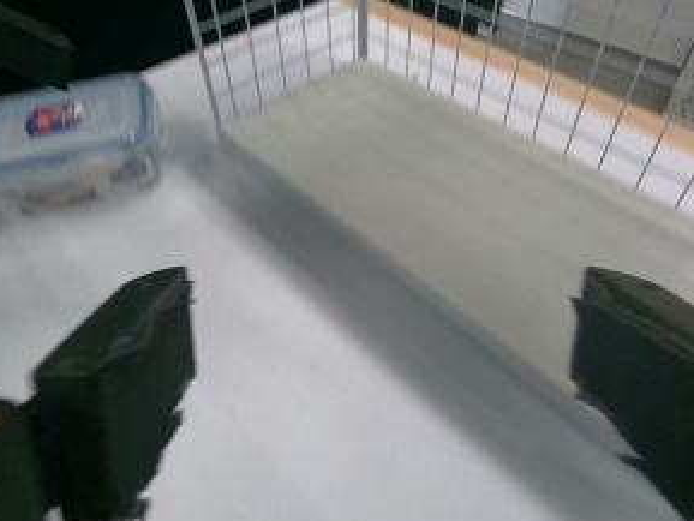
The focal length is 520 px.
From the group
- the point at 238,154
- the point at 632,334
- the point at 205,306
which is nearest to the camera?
the point at 632,334

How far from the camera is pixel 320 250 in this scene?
13.10 inches

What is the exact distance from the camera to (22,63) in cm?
22.3

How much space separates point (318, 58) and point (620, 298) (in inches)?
17.80

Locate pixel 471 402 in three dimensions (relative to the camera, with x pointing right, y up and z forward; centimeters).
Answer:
(6.2, -7.1, 26.0)

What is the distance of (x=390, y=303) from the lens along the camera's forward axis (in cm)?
30.3

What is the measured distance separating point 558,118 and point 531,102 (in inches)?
1.13

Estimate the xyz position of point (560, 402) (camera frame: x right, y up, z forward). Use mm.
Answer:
(103, -68, 251)

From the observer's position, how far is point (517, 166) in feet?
1.203

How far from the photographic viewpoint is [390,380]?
0.888 feet

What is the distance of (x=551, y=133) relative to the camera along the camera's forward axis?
0.405m

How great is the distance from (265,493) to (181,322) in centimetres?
17.9

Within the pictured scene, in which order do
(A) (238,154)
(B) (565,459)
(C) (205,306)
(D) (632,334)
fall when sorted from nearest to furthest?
(D) (632,334) < (B) (565,459) < (C) (205,306) < (A) (238,154)

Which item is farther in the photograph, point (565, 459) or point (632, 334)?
point (565, 459)

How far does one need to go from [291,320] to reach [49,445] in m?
0.237

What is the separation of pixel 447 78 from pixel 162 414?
440mm

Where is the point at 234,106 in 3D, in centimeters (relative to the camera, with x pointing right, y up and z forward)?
(-8.9, 12.1, 41.0)

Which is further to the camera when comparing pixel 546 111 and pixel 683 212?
pixel 546 111

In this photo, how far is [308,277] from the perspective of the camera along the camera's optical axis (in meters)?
0.319

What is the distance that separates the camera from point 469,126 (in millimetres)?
402

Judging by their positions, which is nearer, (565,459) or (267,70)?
(565,459)

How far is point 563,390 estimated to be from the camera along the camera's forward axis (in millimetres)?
253

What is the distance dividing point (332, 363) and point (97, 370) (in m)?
0.223
